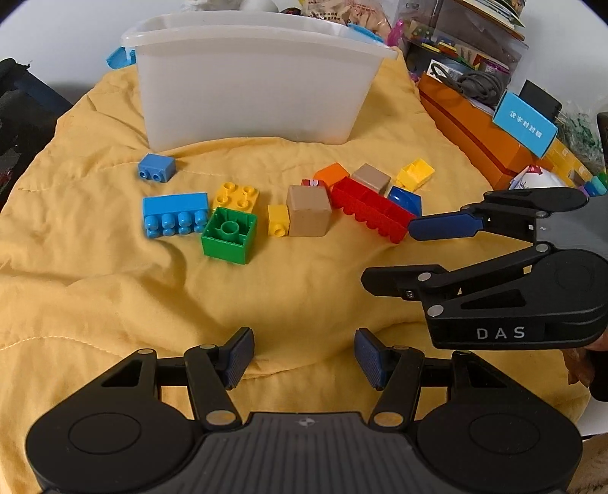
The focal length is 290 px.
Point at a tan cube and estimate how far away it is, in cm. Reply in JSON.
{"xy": [307, 211], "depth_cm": 19.0}
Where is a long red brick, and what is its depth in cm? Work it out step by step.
Location: (371, 212)
Edge pixels: (361, 222), (378, 193)
Span in the image = √((378 - 361)² + (222 - 193)²) = 34 px
Actual span ≈ 2.7 cm
Depth = focal length × actual span / span in the image = 290 × 2.7 / 34 = 23.0 cm
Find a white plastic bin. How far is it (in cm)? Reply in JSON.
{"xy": [255, 79], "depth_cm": 20.6}
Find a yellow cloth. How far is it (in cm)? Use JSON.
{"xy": [94, 304], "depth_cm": 13.3}
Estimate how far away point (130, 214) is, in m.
0.182
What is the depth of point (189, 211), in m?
0.174
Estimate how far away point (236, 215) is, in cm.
18.3
